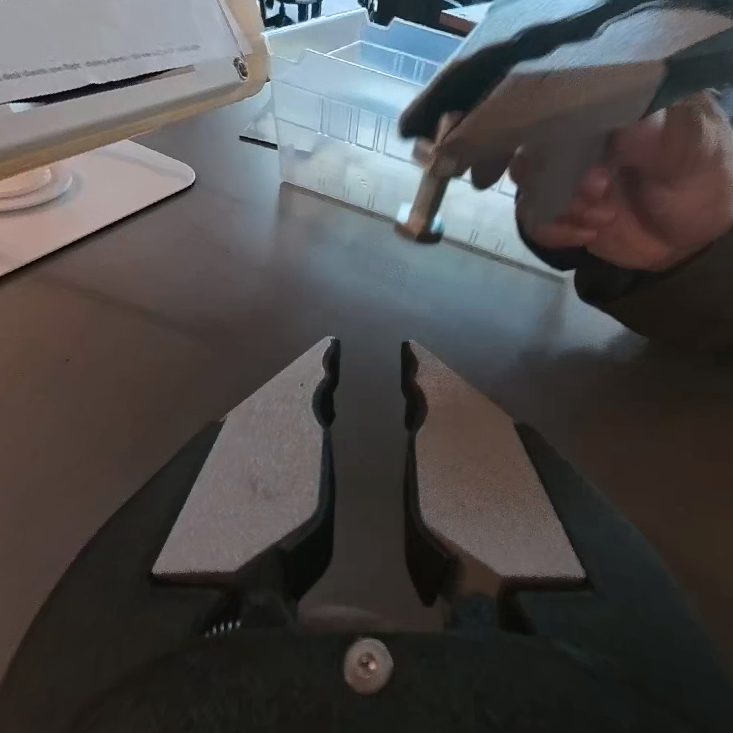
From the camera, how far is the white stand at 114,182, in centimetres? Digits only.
31.9

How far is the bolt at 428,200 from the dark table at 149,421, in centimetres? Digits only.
15.9

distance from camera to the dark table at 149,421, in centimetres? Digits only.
19.4

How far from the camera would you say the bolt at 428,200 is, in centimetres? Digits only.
12.8

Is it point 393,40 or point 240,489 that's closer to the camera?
point 240,489

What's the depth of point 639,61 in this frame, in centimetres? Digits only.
11.4

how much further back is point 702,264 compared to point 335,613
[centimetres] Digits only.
9.0

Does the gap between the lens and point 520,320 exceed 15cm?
yes

